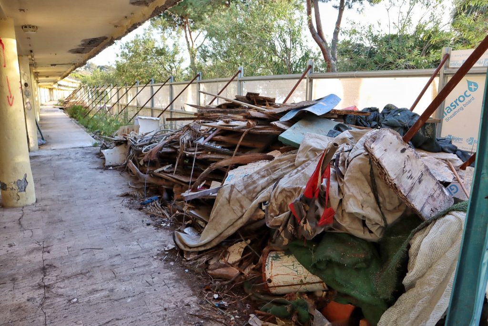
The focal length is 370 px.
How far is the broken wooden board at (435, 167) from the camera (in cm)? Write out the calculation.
Endpoints: (429, 155), (449, 182)
Real size ≈ 34.1 cm
Size in the image = √((449 - 429)² + (182 - 155)²) = 34 px
Distance = focal length · real size / size in the image = 370 · 34.1 / 34 = 371.1 cm
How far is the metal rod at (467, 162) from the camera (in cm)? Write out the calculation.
Endpoints: (459, 168), (476, 153)
Real size ≈ 22.0 cm
Size in the image = √((476 - 459)² + (168 - 153)²) = 23 px
Distance = focal length · real size / size in the image = 370 · 22.0 / 23 = 353.9 cm
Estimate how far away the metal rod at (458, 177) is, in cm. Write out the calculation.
Endpoints: (447, 159), (468, 198)
Real size ≈ 41.9 cm
Size in the image = √((468 - 447)² + (198 - 159)²) = 44 px
Distance = focal length · real size / size in the image = 370 · 41.9 / 44 = 352.3 cm
